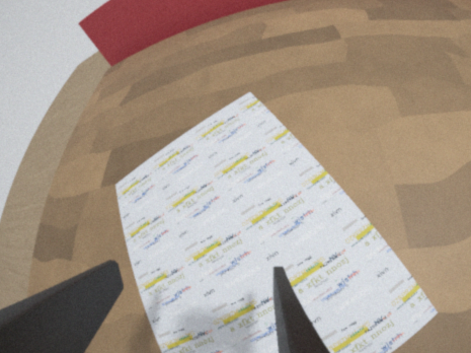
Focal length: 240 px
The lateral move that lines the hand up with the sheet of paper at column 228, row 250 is 0.2 inches right.
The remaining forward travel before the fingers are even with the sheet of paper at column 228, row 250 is 3.8 inches.
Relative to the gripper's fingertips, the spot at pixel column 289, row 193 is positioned 2.3 inches right, 0.7 inches up and 4.4 inches forward.
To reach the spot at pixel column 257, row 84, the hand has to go right.
